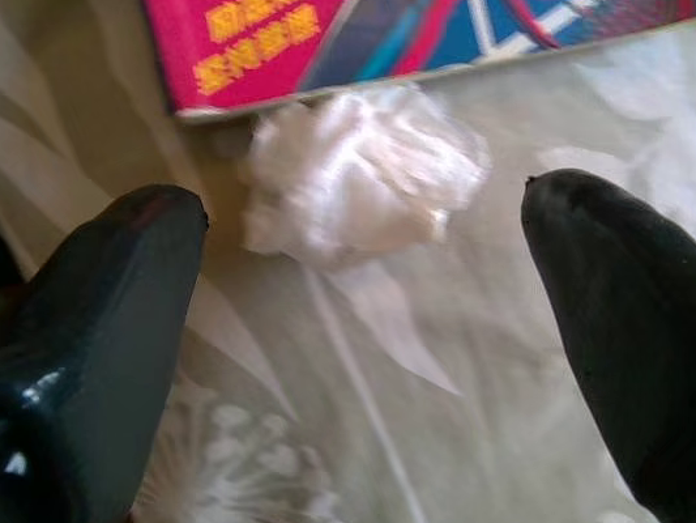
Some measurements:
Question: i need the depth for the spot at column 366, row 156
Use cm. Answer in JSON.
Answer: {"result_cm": 11.1}

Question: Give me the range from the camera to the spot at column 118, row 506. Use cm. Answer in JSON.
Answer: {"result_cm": 6.9}

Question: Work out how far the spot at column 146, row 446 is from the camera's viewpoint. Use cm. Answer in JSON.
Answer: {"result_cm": 7.5}

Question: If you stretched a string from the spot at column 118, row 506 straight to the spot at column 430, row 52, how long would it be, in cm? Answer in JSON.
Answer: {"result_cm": 9.9}

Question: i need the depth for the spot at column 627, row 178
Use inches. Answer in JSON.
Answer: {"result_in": 5.5}

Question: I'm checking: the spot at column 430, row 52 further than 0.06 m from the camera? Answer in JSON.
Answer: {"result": true}

